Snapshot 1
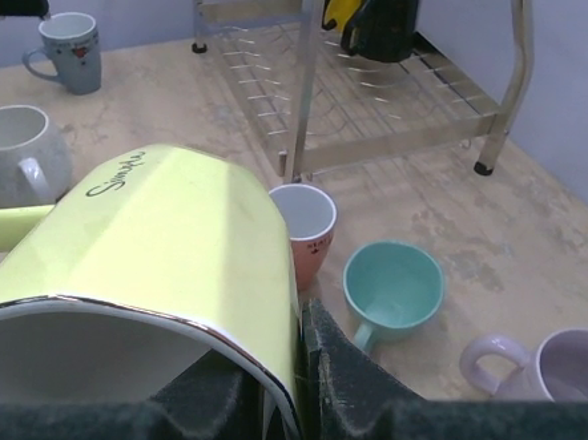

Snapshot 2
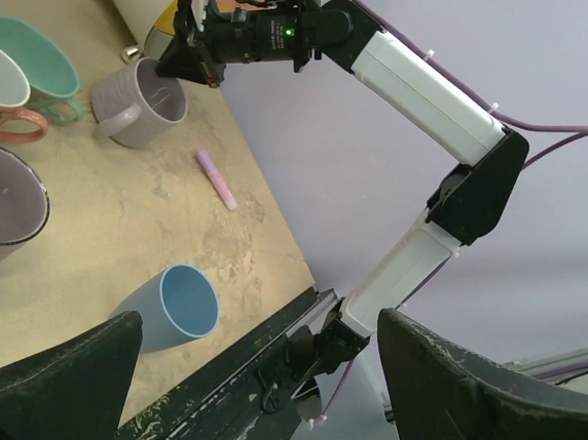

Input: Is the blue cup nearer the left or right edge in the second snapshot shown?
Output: left
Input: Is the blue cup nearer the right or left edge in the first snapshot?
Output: right
